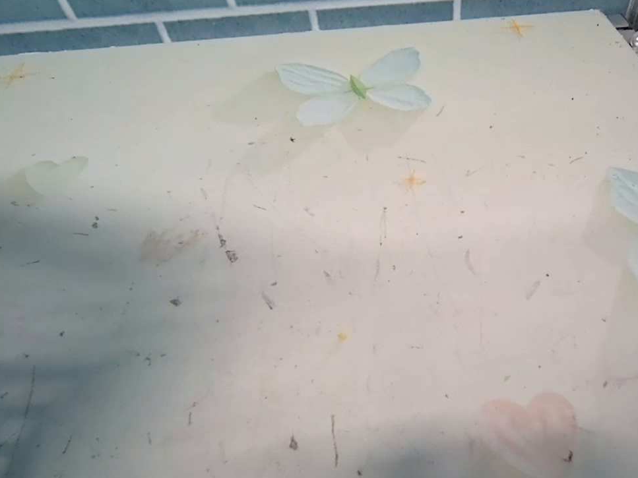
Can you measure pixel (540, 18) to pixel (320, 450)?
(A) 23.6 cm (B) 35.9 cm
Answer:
B
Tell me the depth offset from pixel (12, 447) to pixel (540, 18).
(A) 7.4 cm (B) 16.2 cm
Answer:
B
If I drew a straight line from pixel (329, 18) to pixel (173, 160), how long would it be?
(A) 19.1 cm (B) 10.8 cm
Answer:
A
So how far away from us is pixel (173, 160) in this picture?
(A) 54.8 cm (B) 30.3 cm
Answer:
B
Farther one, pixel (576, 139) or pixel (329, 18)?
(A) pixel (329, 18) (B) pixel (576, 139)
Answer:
A
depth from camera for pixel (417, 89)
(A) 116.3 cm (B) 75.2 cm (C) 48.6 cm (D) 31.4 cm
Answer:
D
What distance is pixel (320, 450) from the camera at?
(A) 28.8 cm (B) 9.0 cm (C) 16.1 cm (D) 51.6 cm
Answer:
C
